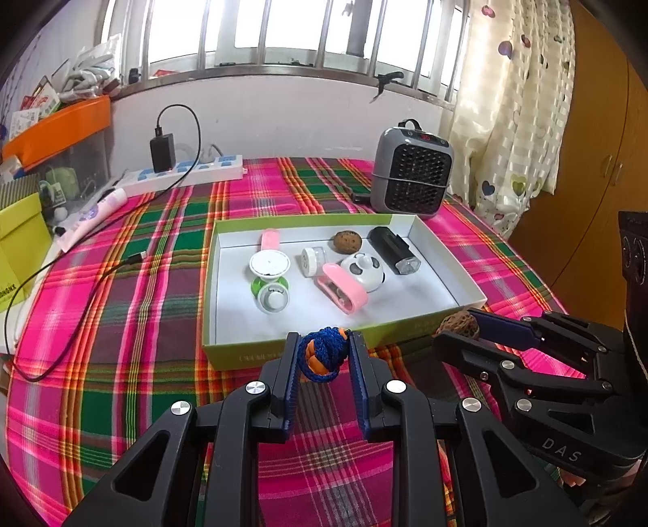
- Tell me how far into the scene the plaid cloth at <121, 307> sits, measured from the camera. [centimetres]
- around 18.0 centimetres
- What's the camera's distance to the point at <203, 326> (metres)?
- around 0.145 metres
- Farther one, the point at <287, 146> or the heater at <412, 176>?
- the point at <287, 146>
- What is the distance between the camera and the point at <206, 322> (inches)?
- around 6.1 inches
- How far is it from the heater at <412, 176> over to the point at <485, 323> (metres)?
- around 0.235 metres
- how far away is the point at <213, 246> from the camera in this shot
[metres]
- around 0.214 metres
